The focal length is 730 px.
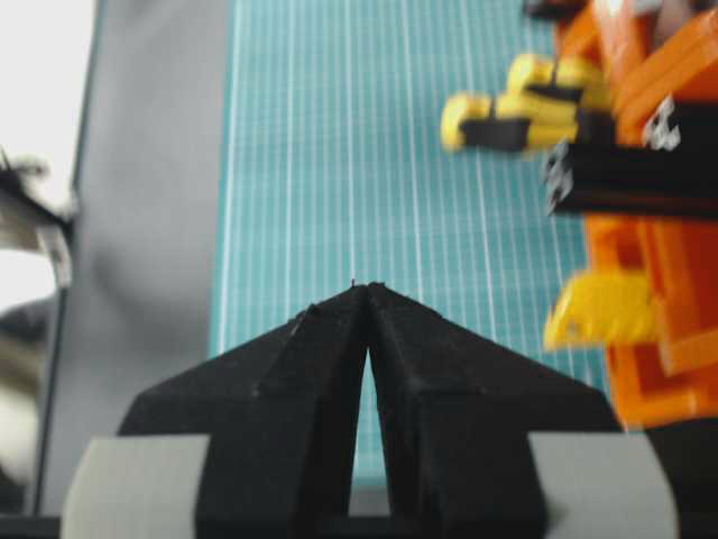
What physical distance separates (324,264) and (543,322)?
16.0 cm

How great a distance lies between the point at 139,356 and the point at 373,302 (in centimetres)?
43.3

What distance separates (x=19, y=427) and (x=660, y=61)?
479 mm

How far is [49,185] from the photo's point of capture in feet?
1.891

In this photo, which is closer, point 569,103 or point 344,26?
point 569,103

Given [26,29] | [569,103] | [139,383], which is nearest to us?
[569,103]

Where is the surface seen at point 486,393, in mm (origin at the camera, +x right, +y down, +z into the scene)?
(16, 14, 88)

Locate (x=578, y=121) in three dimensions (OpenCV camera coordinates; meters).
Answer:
(0.108, -0.077, 0.352)

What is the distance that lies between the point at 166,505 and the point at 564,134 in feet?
1.072

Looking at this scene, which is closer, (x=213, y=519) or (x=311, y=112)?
(x=213, y=519)

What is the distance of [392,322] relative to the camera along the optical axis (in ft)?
0.395

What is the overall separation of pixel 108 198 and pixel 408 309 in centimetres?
50.2

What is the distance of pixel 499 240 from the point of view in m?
0.514

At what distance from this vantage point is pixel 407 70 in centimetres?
57.2

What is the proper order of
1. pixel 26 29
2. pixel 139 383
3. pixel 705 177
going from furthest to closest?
pixel 26 29 > pixel 139 383 > pixel 705 177

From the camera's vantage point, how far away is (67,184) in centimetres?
59.0

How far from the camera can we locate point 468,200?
529 millimetres

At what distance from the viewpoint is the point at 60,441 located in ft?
1.725

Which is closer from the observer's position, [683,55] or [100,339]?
[683,55]

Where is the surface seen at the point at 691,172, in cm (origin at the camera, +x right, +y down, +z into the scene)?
(10.9, -3.5, 23.5)

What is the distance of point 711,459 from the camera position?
1.425 ft

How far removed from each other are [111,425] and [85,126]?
25.2cm

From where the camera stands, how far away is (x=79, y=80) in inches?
24.38
